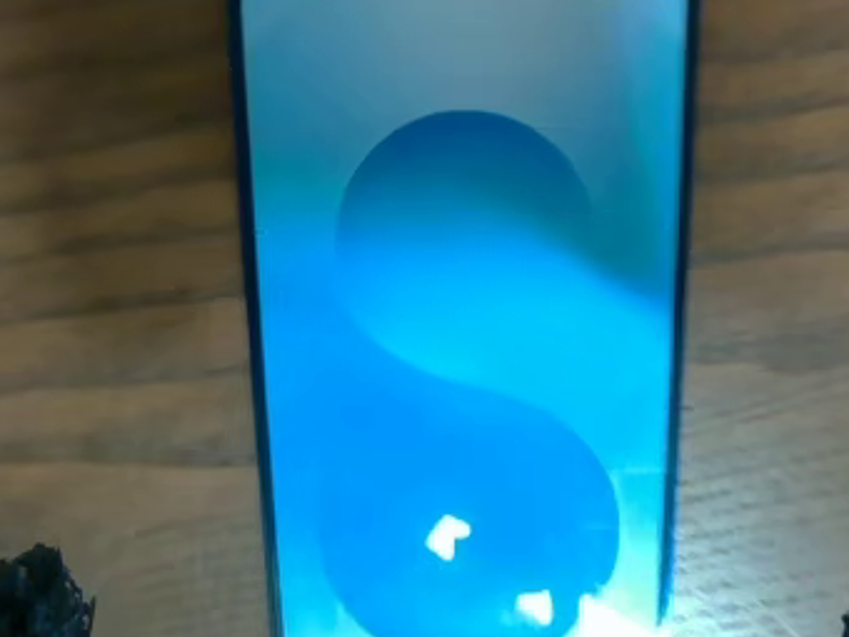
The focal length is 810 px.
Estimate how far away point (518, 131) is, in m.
0.136
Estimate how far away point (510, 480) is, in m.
0.150
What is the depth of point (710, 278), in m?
0.151
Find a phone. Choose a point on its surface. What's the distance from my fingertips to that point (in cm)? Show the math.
Where the fingertips would meet: pixel (453, 628), depth ≈ 9.5 cm
Phone: pixel (463, 66), depth ≈ 13.4 cm
Ahead = object depth - fingertip depth = 13.4 - 9.5 = 3.9 cm
Right of the fingertips ≈ 0.1 cm
Down from the fingertips ≈ -7.9 cm
Total distance = √(ahead² + right² + down²) = √(3.9² + 0.1² + (-7.9)²) = 8.8 cm
